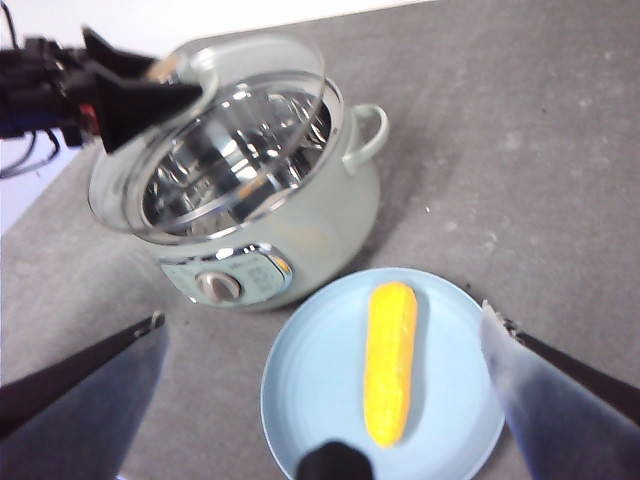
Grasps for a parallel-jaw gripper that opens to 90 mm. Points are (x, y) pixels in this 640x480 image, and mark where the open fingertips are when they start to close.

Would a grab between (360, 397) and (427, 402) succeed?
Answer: Yes

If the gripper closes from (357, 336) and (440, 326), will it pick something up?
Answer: Yes

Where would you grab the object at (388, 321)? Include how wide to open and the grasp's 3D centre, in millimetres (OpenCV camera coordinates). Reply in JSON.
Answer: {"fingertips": [[361, 364], [428, 366]], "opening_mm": 56, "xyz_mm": [55, 105, 373]}

